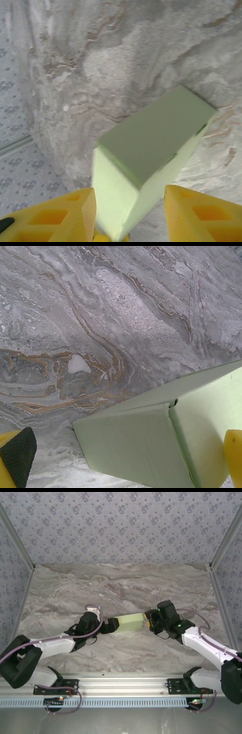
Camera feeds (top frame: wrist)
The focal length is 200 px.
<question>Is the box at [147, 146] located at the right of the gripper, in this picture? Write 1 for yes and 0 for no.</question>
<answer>1</answer>
